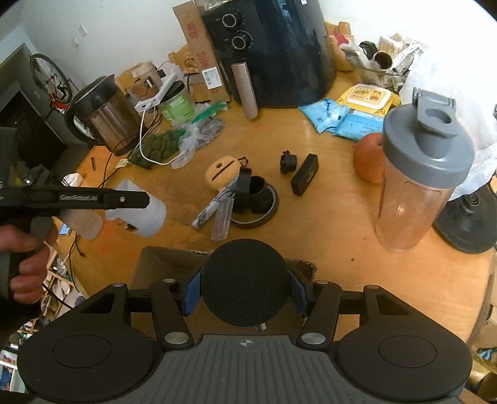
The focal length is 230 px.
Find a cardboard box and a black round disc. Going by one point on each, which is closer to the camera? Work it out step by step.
Cardboard box: at (197, 51), depth ≈ 47.0 cm
Black round disc: at (245, 278), depth ≈ 11.7 cm
Compare the depths: 11.7 < 47.0
Answer: black round disc
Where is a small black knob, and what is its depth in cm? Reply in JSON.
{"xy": [242, 39], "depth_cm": 36.2}
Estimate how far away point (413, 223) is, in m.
0.20
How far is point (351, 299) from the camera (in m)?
0.08
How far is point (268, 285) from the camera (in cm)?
11.6
